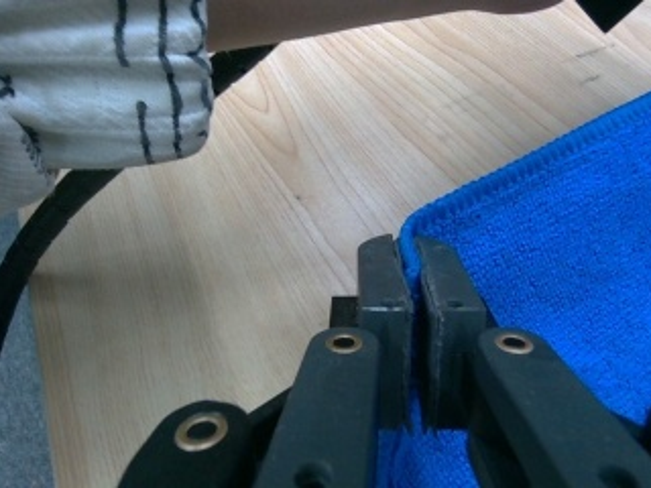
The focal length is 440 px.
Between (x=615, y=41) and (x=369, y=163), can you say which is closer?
(x=369, y=163)

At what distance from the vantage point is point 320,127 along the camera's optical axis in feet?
0.77

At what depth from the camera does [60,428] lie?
158 mm

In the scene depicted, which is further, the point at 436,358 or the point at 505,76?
the point at 505,76

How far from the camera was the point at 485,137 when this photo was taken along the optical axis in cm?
22.0

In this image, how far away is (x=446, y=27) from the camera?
0.926 ft

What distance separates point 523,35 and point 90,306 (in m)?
0.28

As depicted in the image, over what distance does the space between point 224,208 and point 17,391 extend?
847mm

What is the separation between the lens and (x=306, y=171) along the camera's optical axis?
218mm

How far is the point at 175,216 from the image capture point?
0.21 meters

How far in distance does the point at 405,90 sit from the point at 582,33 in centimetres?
12.8

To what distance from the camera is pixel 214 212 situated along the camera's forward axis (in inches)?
8.20

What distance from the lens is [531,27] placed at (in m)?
0.27

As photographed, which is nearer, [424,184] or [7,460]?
[424,184]

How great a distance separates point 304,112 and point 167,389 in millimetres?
155

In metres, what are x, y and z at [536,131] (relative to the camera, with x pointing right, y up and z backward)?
(0.109, 0.058, -0.219)

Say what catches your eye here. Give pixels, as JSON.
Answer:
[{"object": "blue cloth", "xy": [635, 245]}]

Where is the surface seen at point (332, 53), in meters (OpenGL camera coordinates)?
(0.005, 0.118, -0.275)
